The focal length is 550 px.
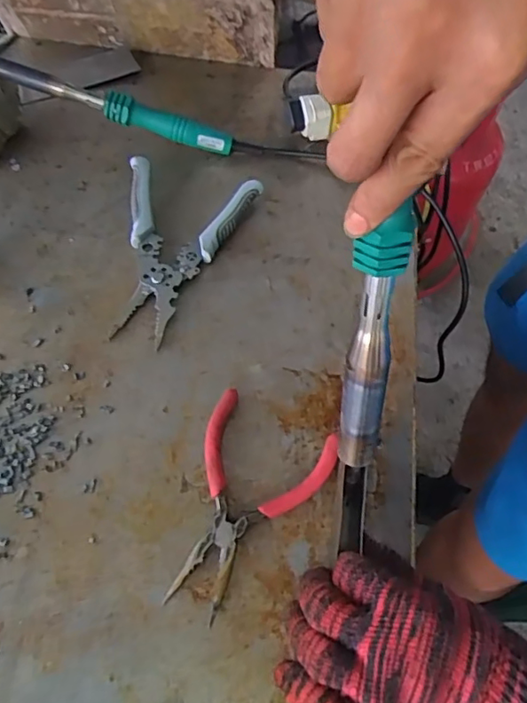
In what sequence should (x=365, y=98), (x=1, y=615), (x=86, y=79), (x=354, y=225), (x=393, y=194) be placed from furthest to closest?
(x=86, y=79) → (x=1, y=615) → (x=354, y=225) → (x=393, y=194) → (x=365, y=98)

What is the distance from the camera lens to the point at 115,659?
1.089 feet

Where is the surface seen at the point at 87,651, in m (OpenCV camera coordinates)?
(-0.107, 0.183, 0.333)

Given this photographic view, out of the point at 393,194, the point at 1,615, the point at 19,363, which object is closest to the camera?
the point at 393,194

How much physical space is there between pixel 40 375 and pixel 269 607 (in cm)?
24.3

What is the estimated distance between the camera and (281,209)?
53.0 cm

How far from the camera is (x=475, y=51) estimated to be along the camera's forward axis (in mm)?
161

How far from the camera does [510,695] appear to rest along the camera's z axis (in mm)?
290

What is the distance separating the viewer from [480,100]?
173 mm

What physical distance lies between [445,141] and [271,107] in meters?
0.465

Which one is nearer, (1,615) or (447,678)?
(447,678)

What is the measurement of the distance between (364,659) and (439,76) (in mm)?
269

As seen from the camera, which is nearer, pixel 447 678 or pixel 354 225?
pixel 354 225

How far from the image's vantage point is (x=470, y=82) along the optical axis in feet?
0.556

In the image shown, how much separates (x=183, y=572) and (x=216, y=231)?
285mm

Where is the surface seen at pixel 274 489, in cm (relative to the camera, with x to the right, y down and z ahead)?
(0.8, 9.8, 39.0)

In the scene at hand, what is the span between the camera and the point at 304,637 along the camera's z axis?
29.7 cm

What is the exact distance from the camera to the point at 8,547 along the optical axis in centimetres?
36.3

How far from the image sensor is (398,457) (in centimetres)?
40.3

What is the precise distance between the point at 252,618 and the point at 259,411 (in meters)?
0.143

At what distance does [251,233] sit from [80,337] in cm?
18.0

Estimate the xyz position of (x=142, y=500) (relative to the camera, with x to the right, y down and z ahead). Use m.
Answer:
(-0.085, 0.104, 0.382)
